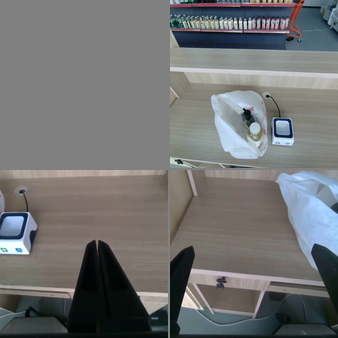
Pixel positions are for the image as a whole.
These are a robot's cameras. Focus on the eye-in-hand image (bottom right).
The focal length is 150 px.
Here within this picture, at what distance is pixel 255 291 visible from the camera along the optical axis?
39.84 inches

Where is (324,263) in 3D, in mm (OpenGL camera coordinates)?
(52, -7, -120)

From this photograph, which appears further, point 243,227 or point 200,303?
point 200,303

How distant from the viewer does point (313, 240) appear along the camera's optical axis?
38.6 centimetres

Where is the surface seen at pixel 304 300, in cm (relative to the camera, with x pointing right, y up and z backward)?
(35.8, -33.5, -113.3)

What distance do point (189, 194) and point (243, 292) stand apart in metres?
0.669

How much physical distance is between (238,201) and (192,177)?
18.4 cm

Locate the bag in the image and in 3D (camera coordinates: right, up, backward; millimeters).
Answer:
(322,216), at (151, 82, -360)

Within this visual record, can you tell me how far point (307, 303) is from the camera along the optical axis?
3.695 feet

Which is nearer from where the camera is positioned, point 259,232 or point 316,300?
point 259,232

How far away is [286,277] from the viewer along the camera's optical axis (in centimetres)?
43.1

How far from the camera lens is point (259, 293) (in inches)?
25.88

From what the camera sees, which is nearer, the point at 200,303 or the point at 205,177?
the point at 205,177

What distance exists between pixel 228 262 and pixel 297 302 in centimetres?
84.4

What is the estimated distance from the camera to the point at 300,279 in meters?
0.432

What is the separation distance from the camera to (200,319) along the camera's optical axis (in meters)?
0.990

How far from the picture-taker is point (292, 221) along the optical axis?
442mm

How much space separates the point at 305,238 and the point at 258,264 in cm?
14.1
